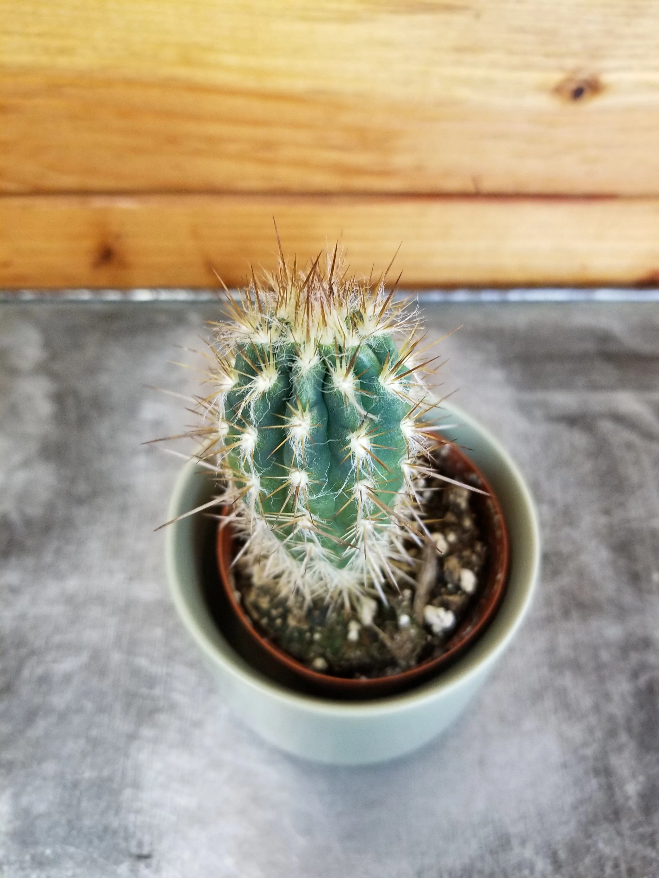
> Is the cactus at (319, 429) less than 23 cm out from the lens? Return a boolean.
true
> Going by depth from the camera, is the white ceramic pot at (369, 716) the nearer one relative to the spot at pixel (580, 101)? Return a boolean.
true
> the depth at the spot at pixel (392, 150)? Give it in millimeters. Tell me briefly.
The distance between the lens and the spot at pixel (392, 150) is 288 mm.
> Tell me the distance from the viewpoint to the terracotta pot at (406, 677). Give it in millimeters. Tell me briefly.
Relative to the camera, the terracotta pot at (406, 677) sits at a depth of 193 mm.
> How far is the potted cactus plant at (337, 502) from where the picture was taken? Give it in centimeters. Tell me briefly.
The range from the camera to the potted cactus plant at (337, 502) is 17.3 cm.
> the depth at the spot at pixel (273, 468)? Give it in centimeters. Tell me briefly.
In this image, the depth of the spot at pixel (273, 468) is roughly 17.0 cm.
